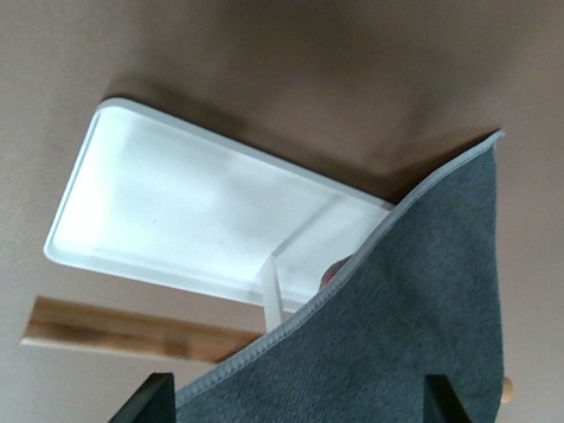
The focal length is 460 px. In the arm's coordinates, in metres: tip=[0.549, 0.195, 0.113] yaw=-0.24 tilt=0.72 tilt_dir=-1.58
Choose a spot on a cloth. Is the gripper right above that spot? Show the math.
Cloth: at (397, 327)
Going straight down, the gripper lands at: (292, 336)
Offset right in the picture ≈ 0.049 m
Offset up in the picture ≈ -0.027 m
Picture right, in the arm's axes = (cos(yaw), sin(yaw)) = (cos(-0.24), sin(-0.24)) = (0.971, -0.238)
Picture up, in the arm's axes = (-sin(yaw), cos(yaw)) = (0.238, 0.971)
Move = offset right * picture right + offset up * picture up = 0.049 * (0.971, -0.238) + (-0.027) * (0.238, 0.971) = (0.041, -0.038) m
New position = tip + move = (0.549, 0.195) + (0.041, -0.038) = (0.590, 0.157) m
Length of the move = sqrt(0.041^2 + (-0.038)^2) = 0.056 m
Lined up (within 0.02 m)? 0.056 >= 0.02, so no
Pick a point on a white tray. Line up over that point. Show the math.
White tray: at (183, 209)
Going straight down, the gripper lands at: (292, 336)
Offset right in the picture ≈ -0.047 m
Offset up in the picture ≈ -0.011 m (as if seen from straight overhead; perspective puts the point's pixel above the landing spot)
Picture right, in the arm's axes = (cos(yaw), sin(yaw)) = (cos(-0.24), sin(-0.24)) = (0.971, -0.238)
Picture up, in the arm's axes = (-sin(yaw), cos(yaw)) = (0.238, 0.971)
Move = offset right * picture right + offset up * picture up = -0.047 * (0.971, -0.238) + (-0.011) * (0.238, 0.971) = (-0.048, 0.001) m
New position = tip + move = (0.549, 0.195) + (-0.048, 0.001) = (0.501, 0.196) m
Length of the move = sqrt((-0.048)^2 + 0.001^2) = 0.048 m
Lined up already (within 0.02 m)? 0.048 >= 0.02, so no
